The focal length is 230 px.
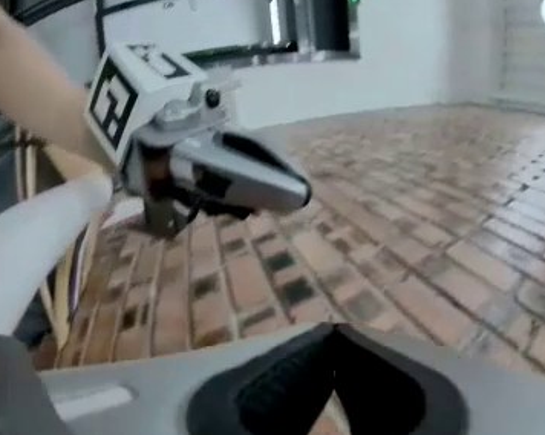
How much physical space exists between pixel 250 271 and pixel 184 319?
0.410 ft

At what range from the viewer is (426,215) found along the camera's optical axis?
0.398 meters

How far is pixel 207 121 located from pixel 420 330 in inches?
11.98

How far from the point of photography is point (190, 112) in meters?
0.179

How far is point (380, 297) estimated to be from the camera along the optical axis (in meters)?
0.271

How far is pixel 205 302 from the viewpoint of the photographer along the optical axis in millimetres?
348

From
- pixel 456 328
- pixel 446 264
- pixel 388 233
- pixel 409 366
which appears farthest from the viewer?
pixel 388 233

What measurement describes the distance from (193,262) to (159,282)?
7.1cm

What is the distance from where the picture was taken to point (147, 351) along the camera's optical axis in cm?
28.6

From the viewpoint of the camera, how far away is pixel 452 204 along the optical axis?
0.403 m

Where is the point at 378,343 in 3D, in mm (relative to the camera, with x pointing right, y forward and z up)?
(40, 79, -52)

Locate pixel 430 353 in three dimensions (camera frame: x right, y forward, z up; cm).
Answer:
(5.6, 6.6, -5.2)

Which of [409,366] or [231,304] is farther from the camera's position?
[231,304]

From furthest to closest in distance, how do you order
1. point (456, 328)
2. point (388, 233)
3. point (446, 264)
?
point (388, 233)
point (446, 264)
point (456, 328)

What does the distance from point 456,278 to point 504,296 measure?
0.071 meters

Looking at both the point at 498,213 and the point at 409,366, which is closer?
the point at 409,366

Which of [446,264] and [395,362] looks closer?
[395,362]

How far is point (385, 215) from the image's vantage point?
43.7 centimetres

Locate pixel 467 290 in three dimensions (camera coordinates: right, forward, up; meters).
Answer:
(0.250, 0.227, -0.102)

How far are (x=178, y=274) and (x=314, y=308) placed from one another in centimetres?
26.4

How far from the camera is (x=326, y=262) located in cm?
36.2

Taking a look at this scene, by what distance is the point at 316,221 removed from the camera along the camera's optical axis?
1.588 ft

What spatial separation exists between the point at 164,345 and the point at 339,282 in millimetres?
255
